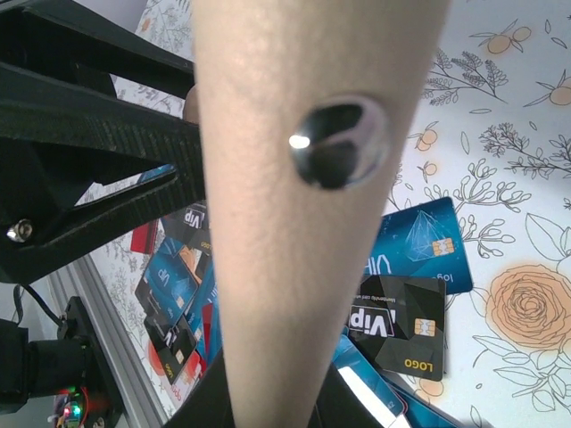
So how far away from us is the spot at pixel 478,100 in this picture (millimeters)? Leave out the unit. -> 220
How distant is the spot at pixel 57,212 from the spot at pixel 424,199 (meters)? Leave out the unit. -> 0.191
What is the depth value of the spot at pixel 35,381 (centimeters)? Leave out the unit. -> 39.5
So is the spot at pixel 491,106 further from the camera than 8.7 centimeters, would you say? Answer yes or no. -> Yes
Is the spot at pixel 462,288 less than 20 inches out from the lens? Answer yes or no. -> Yes
